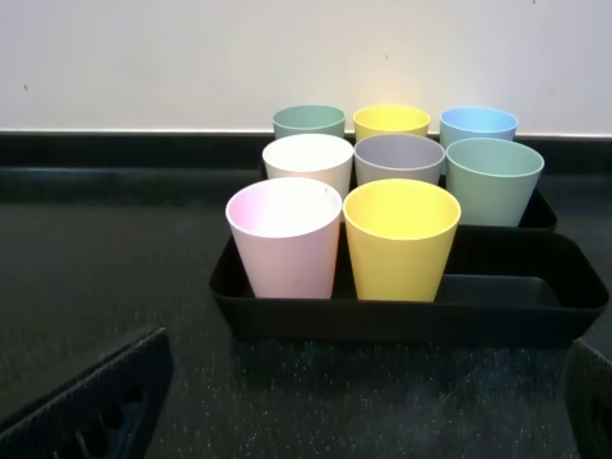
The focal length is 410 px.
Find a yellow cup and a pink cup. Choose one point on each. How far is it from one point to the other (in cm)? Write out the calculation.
Yellow cup: at (400, 212), depth ≈ 30.9 cm
Pink cup: at (284, 209), depth ≈ 30.7 cm
Difference in the image plane ≈ 8.6 cm
Depth difference = 30.9 - 30.7 = 0.2 cm
Distance = sqrt(difference in the image plane^2 + depth difference^2) = sqrt(8.6^2 + 0.2^2) = 8.6 cm
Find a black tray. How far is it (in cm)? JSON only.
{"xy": [523, 295], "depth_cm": 32.9}
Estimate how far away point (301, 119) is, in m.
0.448
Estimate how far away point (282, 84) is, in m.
0.475
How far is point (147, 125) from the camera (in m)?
0.509
